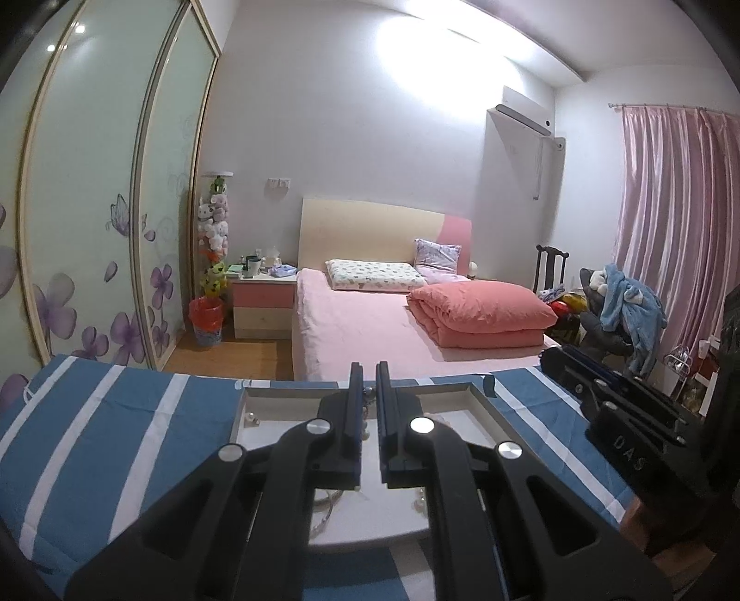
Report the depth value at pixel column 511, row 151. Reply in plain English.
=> Along the camera's viewing axis, pixel column 511, row 151 is 90.4 inches out.
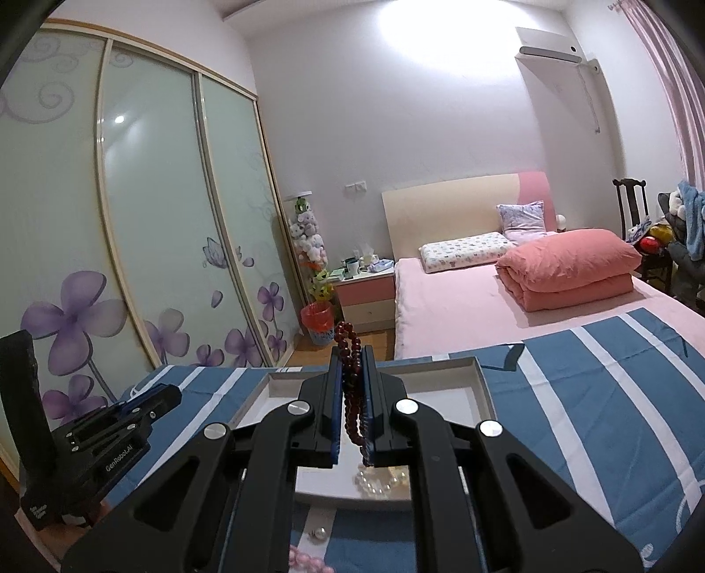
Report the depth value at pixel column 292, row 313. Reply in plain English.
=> Along the camera's viewing axis, pixel column 292, row 313 is 87.3 inches out.
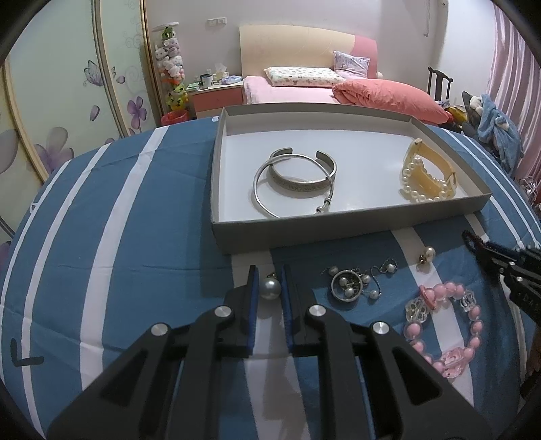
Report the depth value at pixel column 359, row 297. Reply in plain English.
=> Along the camera's viewing axis, pixel column 359, row 297 is 4.7 inches out.
